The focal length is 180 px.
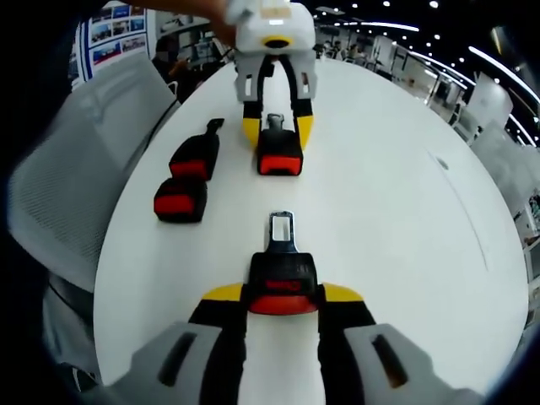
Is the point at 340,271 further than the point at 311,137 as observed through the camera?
No

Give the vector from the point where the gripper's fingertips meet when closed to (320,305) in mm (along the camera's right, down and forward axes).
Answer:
(22, -3, -34)

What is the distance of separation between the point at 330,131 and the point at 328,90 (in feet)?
0.891

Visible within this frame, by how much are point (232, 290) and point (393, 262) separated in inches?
6.11

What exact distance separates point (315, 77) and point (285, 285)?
0.212 meters

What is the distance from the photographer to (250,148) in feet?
0.764

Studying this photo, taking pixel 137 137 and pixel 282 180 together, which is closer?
pixel 282 180

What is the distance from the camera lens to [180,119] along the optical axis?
29.2cm

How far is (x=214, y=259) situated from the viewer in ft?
0.472

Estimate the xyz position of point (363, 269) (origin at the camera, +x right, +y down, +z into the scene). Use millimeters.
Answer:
(80, 58, 144)

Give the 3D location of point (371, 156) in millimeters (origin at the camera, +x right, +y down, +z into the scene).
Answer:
(150, -78, 244)

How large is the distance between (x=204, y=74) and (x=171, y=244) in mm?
2260

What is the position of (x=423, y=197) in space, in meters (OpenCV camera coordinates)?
(0.226, -0.014, 0.204)

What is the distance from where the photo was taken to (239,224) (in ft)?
0.543

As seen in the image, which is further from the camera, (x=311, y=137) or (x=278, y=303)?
(x=311, y=137)

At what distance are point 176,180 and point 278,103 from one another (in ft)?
0.921

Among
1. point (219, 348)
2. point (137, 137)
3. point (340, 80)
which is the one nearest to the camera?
point (219, 348)

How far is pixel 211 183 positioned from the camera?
7.60 inches

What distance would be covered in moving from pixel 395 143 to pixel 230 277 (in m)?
0.361

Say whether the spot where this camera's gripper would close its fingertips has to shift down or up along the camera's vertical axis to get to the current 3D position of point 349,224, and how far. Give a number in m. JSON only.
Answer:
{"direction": "up", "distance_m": 0.044}

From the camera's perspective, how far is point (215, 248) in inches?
5.91

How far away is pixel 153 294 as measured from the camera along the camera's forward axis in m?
0.117

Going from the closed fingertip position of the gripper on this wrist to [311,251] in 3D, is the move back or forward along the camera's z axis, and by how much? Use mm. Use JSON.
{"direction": "forward", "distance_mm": 28}

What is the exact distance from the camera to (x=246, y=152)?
0.228 metres

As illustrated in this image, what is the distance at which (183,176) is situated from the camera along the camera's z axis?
16.9 centimetres

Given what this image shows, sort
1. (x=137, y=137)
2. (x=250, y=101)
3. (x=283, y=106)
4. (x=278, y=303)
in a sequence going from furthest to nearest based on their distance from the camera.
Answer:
(x=283, y=106)
(x=137, y=137)
(x=250, y=101)
(x=278, y=303)

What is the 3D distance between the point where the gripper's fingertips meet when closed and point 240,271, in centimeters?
3.7
